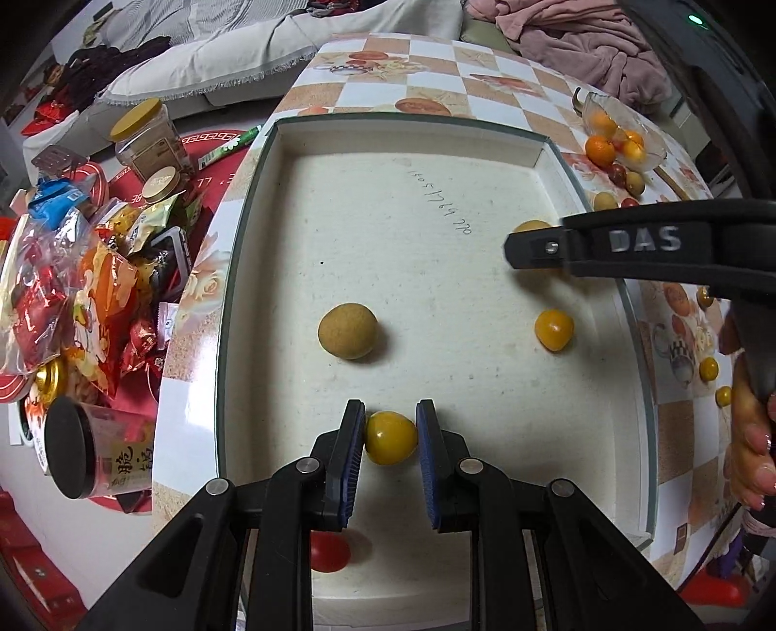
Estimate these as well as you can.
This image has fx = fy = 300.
**Question:** How must the yellow cherry tomato at column 392, row 435 translate in the camera frame (left/right, up/down, forward/back) to arrive where the white tray at column 346, row 220 is?
**Answer:** Left 27 millimeters / up 106 millimeters / forward 58 millimeters.

**Question:** Tell me if the yellow cherry tomato at column 392, row 435 is up or down from the smooth yellow-green fruit at column 348, row 327 in this photo.
**Answer:** Down.

**Question:** Is the 40 millimeters opening of the gripper too small for the smooth yellow-green fruit at column 348, row 327?
**Answer:** Nope.

